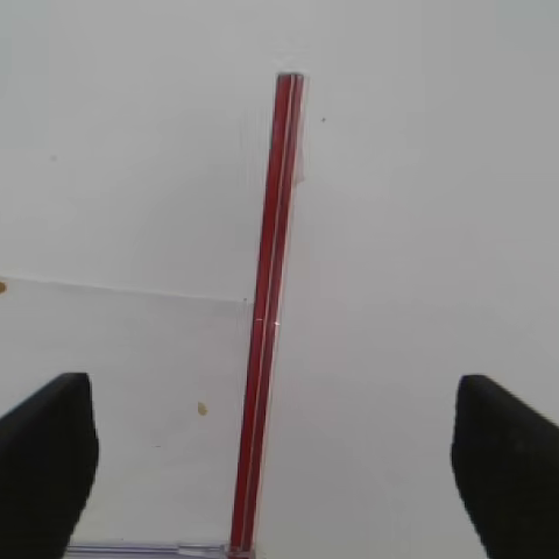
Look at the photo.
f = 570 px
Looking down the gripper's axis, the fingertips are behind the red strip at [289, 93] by 13.6 cm.
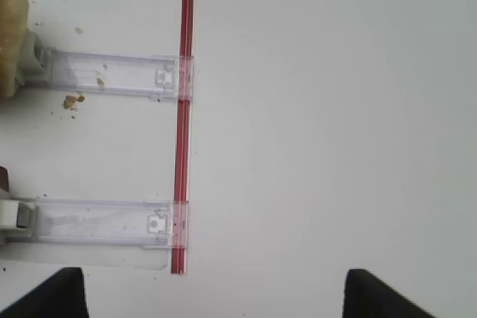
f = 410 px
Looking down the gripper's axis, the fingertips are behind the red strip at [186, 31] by 29.1 cm.
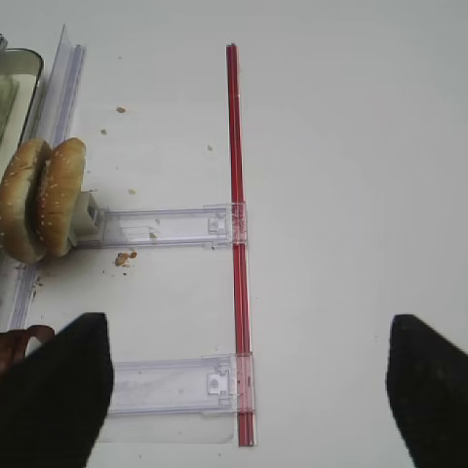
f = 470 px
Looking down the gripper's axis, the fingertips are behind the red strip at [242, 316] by 20.4 cm.
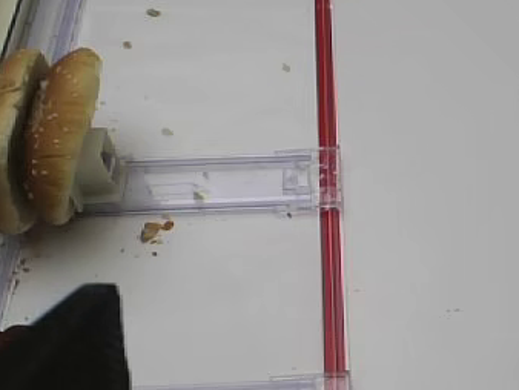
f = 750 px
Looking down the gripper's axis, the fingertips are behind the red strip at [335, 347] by 19.3 cm.
